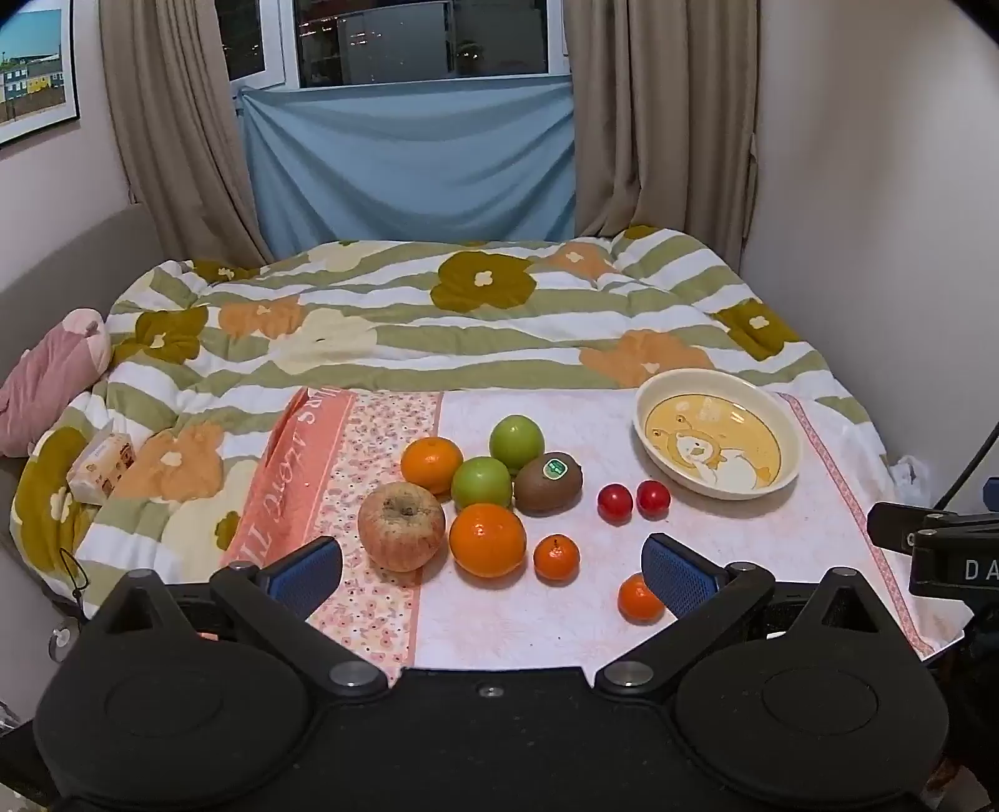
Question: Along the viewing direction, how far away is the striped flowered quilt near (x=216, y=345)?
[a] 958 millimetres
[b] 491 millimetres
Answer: [a] 958 millimetres

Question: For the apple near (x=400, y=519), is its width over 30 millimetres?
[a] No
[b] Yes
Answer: [b] Yes

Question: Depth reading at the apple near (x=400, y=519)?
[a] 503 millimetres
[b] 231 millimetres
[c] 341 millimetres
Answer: [c] 341 millimetres

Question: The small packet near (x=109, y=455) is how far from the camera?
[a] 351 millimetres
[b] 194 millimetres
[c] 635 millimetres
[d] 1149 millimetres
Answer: [c] 635 millimetres

